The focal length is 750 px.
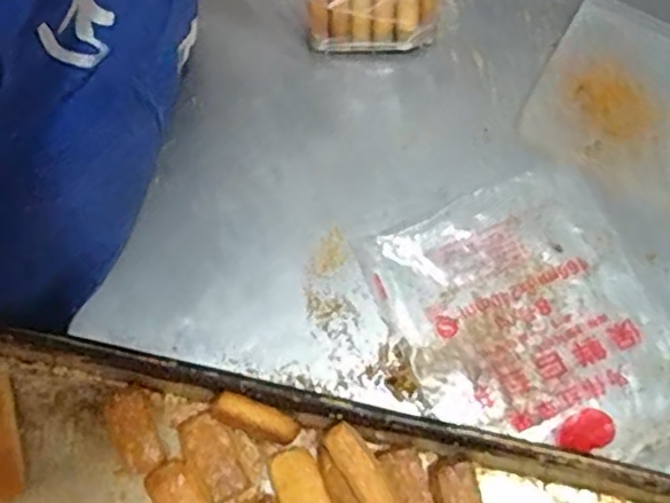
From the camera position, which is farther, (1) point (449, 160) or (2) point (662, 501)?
(1) point (449, 160)

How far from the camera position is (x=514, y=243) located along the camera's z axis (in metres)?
0.544

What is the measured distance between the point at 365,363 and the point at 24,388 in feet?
0.769

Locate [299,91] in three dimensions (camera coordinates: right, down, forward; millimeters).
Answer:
(-29, -125, 578)

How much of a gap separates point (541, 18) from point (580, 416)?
0.974 ft

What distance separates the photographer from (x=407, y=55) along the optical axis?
0.587m

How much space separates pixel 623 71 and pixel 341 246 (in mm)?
249

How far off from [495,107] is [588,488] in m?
0.274

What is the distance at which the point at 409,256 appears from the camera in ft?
1.752

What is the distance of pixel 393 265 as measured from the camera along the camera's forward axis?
0.531 metres

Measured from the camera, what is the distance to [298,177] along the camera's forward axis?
1.830 feet

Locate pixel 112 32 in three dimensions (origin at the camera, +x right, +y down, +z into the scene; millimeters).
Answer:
(-121, -119, 395)

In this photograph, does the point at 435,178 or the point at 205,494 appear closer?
the point at 205,494

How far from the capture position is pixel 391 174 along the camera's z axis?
0.561m

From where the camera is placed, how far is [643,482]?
46.9 cm

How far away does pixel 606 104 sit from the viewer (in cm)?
56.7

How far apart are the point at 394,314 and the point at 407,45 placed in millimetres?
209

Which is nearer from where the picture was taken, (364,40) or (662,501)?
(662,501)

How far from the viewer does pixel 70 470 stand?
493 millimetres

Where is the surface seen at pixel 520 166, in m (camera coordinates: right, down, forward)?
(0.135, -0.063, 0.561)

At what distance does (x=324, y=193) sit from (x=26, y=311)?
224 millimetres
